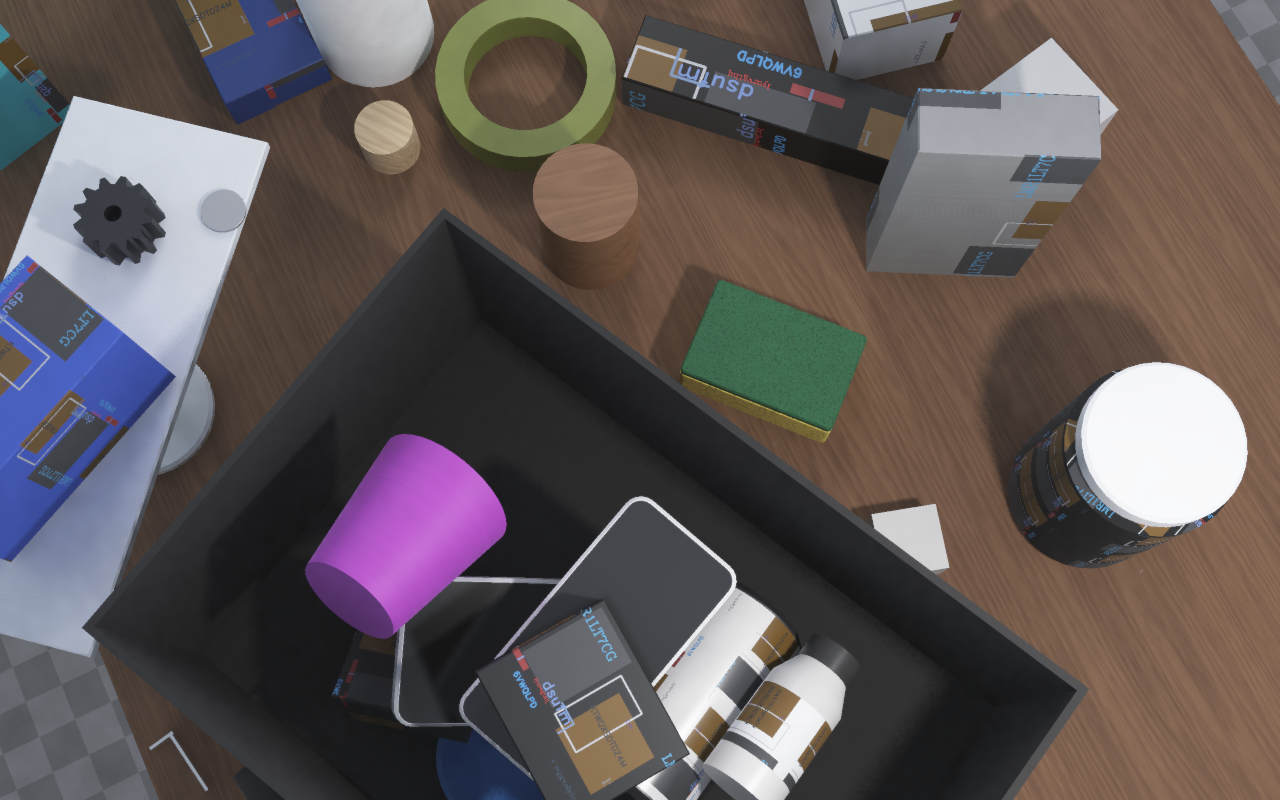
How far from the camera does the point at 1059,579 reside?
0.84 meters

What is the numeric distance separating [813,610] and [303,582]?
0.963ft

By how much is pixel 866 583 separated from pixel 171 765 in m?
0.40

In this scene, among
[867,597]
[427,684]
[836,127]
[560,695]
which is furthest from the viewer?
[836,127]

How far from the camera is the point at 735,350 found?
841 millimetres

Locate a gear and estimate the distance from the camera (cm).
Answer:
(119, 220), 76.1 cm

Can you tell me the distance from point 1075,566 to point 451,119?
45.4 centimetres

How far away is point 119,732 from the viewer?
161.2 cm

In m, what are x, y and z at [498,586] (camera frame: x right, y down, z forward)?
(-0.073, 0.096, 0.755)

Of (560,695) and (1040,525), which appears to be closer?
(560,695)

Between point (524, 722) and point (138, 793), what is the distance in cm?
107.2

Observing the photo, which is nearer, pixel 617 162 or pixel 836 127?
pixel 617 162

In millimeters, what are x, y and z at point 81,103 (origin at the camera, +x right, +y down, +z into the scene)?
(-306, -162, 801)

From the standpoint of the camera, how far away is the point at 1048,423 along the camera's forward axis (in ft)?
2.63

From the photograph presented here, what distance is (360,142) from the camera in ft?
2.89

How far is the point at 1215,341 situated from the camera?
879 mm

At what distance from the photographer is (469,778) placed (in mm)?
807

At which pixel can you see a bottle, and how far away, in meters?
(784,723), 0.716 meters

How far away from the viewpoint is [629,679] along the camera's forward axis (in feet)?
2.28
